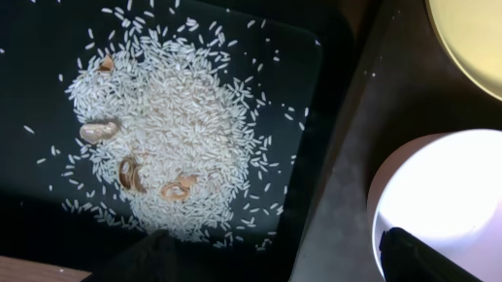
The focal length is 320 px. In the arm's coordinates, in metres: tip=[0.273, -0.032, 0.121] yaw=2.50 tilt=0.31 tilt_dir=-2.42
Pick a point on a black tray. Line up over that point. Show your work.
Black tray: pixel (19, 226)
Where the gripper would land: (263, 154)
Offset right in the picture ≈ -0.164 m
Offset up in the picture ≈ -0.046 m
Picture right, in the arm's axes = (cos(yaw), sin(yaw)) = (cos(2.50), sin(2.50)) = (-0.801, 0.598)
Picture up, in the arm's axes = (-sin(yaw), cos(yaw)) = (-0.598, -0.801)
Move = offset right * picture right + offset up * picture up = -0.164 * (-0.801, 0.598) + (-0.046) * (-0.598, -0.801) = (0.159, -0.061) m
Target = tip + move = (0.273, -0.032) + (0.159, -0.061) = (0.432, -0.093) m
Distance to move = sqrt(0.159^2 + (-0.061)^2) = 0.170 m
Lined up before moving (within 0.02 m)? 0.170 >= 0.02, so no
